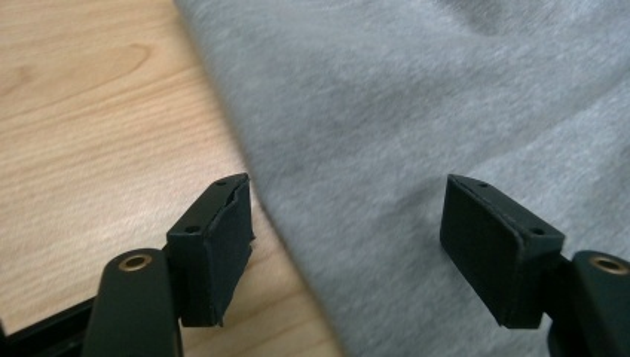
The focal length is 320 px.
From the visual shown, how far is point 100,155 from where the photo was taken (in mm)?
111

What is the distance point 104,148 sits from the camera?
0.112 m

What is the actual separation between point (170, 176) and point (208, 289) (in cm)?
5.9

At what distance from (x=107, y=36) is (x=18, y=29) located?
0.032 meters

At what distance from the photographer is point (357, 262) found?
3.52 inches

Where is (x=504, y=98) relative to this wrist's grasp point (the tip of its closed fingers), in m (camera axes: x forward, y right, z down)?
(0.007, 0.061, -0.037)

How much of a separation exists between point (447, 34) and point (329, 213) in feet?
0.325

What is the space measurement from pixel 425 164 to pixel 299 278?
0.178 ft

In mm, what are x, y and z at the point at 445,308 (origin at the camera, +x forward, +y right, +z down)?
(84, 34, 34)

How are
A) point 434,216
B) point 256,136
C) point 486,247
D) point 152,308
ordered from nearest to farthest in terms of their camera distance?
point 152,308, point 486,247, point 434,216, point 256,136

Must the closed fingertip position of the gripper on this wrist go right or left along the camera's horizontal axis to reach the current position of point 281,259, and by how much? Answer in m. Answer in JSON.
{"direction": "left", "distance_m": 0.021}

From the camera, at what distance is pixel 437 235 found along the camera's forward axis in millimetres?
93

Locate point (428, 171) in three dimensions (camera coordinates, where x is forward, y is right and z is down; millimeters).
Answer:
(101, 35, -2)

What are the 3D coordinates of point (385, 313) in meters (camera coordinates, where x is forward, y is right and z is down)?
(0.084, 0.018, 0.035)

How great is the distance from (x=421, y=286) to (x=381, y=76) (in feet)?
0.234

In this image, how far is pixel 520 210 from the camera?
72 mm

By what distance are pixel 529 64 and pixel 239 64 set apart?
118 millimetres

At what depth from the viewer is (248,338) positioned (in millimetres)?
96

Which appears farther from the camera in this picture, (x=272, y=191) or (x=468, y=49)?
(x=468, y=49)

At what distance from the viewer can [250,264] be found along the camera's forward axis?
104 mm

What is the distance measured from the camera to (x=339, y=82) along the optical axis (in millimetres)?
108

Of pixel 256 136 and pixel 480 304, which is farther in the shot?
pixel 256 136

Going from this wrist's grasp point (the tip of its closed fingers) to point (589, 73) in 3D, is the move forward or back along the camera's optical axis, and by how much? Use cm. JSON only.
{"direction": "forward", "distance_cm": 2.1}

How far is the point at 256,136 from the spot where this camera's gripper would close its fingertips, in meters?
0.038

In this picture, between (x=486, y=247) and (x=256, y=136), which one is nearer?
(x=486, y=247)

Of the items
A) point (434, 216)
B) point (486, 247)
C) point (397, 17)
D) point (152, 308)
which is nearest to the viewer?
point (152, 308)

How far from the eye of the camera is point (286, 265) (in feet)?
0.344
